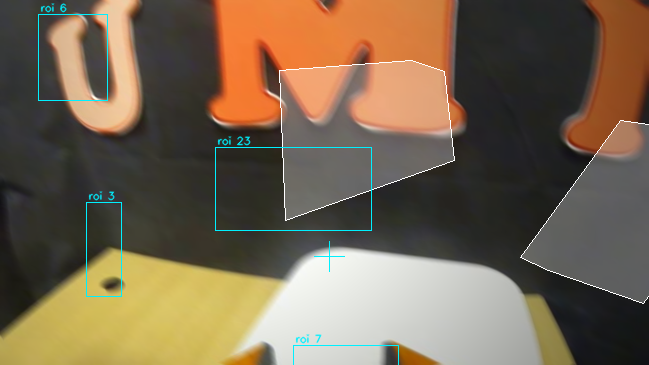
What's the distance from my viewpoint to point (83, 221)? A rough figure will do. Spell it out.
Six hundred eighty-three millimetres.
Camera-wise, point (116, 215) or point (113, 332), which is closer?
Point (113, 332).
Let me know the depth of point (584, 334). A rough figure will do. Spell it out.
Four hundred seventy-one millimetres.
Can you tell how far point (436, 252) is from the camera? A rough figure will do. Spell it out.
Four hundred ninety-seven millimetres.
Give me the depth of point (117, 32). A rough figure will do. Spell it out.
Three hundred eighty-seven millimetres.
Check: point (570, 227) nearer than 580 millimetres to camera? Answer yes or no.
Yes.
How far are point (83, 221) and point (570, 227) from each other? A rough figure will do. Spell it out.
One thousand sixty-two millimetres.
